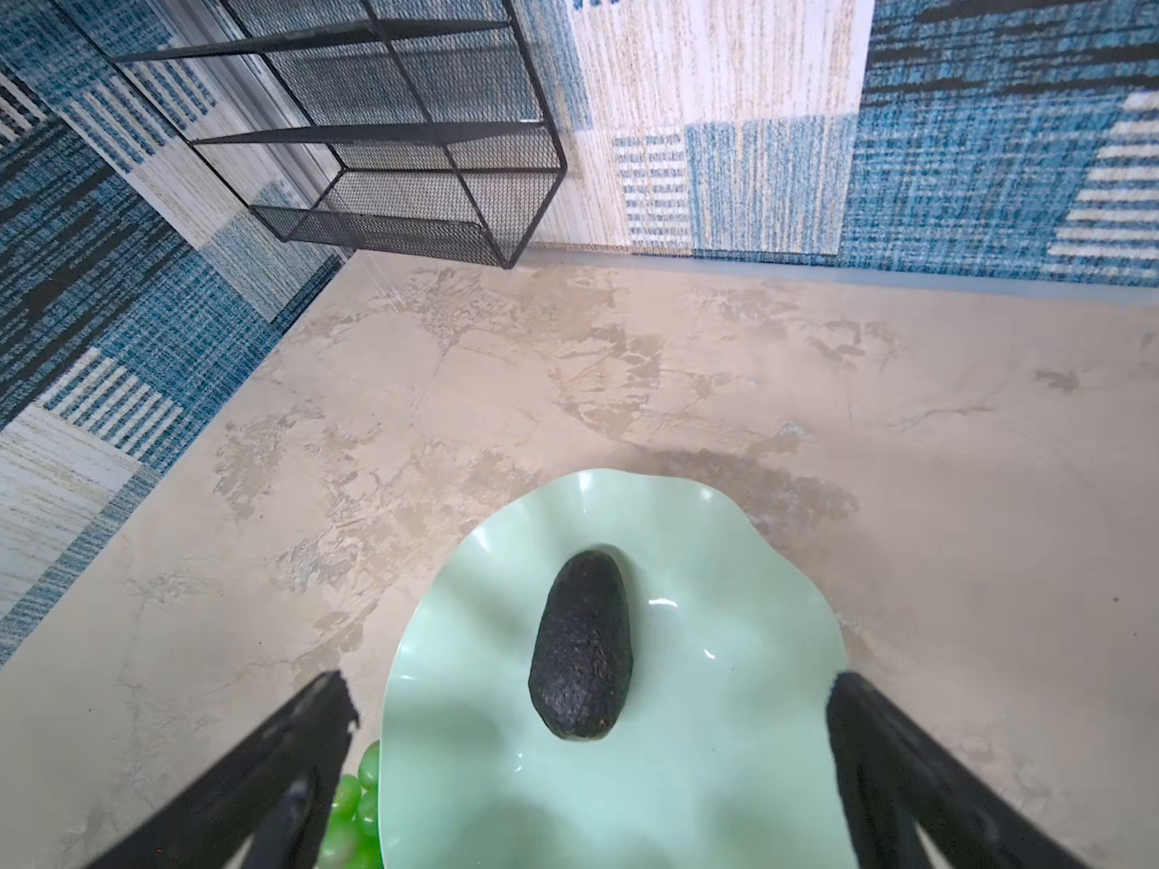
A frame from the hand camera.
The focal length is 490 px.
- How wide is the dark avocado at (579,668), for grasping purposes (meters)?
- Approximately 0.053 meters.
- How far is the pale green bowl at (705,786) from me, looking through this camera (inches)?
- Approximately 9.9 inches.
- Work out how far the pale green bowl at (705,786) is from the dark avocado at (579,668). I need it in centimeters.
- Approximately 8.5 centimeters.
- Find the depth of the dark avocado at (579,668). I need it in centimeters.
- Approximately 25.4 centimeters.
